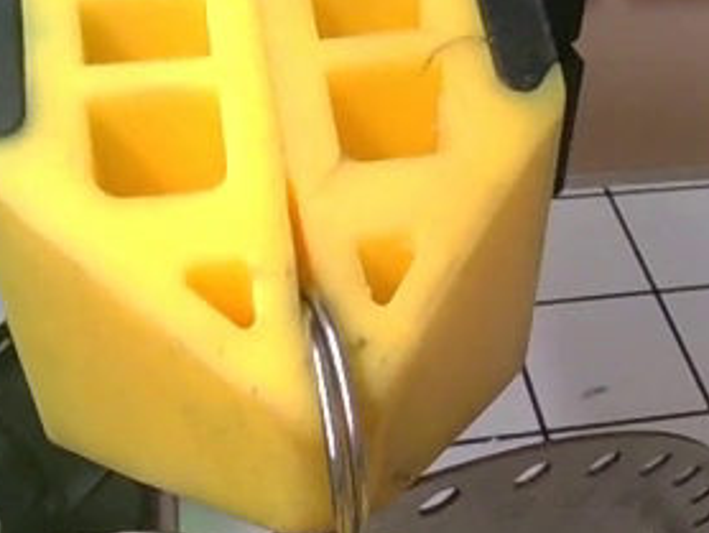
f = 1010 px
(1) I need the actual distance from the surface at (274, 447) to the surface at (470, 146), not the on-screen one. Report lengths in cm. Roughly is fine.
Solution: I get 3 centimetres.
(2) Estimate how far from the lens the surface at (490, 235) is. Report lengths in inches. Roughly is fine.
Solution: Maybe 3 inches.
